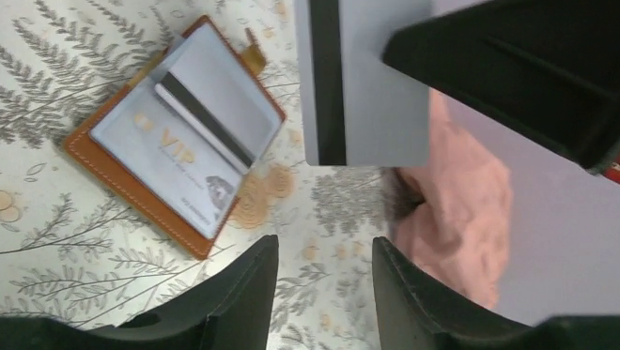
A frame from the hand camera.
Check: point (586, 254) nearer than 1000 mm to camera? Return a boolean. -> true
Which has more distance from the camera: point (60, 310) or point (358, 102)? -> point (60, 310)
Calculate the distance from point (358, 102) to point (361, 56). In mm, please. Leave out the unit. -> 18
